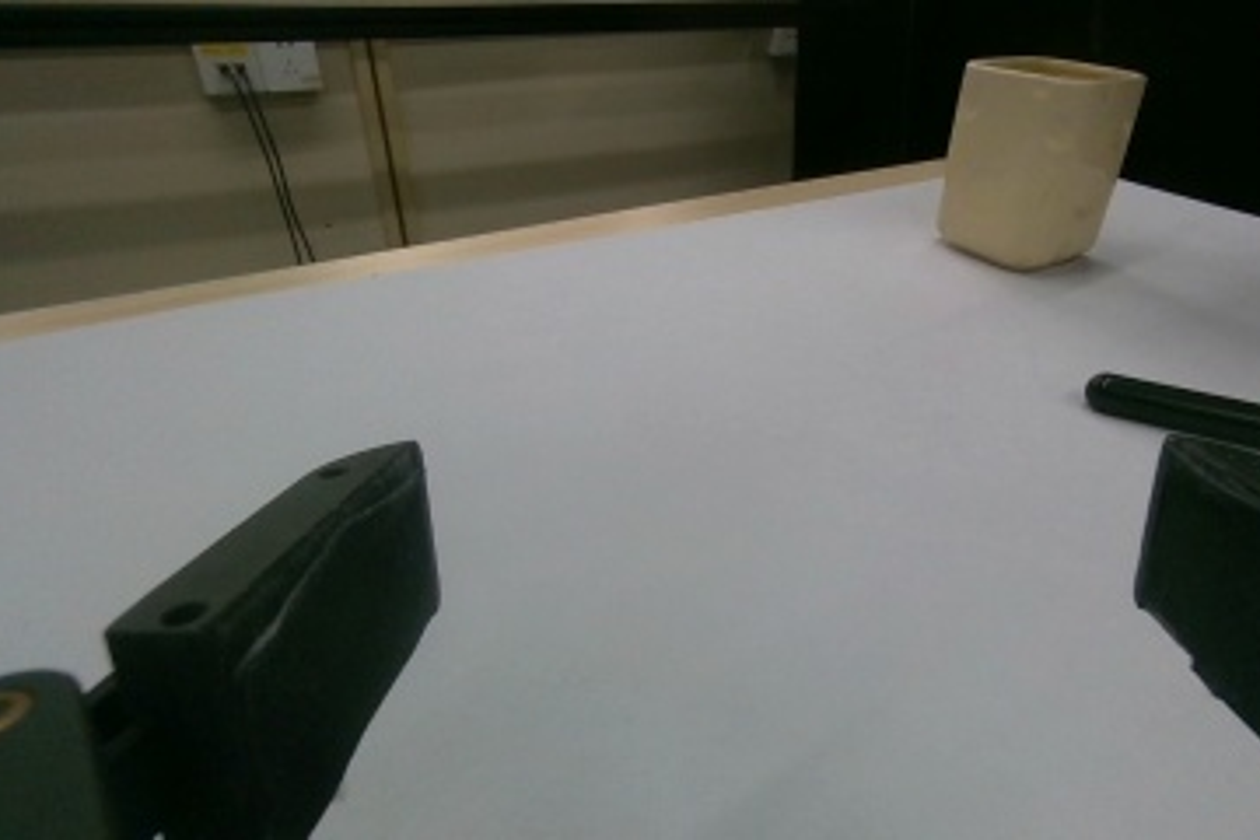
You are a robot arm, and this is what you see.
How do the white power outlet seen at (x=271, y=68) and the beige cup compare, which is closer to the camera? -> the beige cup
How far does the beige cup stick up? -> about 4.3 inches
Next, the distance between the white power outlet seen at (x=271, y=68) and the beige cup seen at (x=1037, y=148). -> about 49.7 inches
